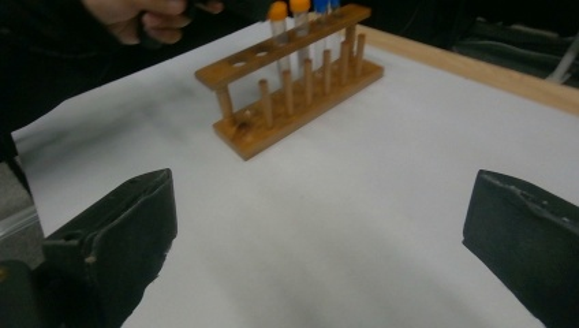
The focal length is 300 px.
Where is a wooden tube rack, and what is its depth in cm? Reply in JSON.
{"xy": [254, 126], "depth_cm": 34.3}
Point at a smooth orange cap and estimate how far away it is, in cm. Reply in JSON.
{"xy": [277, 14], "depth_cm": 29.9}
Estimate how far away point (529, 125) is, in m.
0.33
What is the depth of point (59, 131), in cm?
39.5
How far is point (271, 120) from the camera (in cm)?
33.2
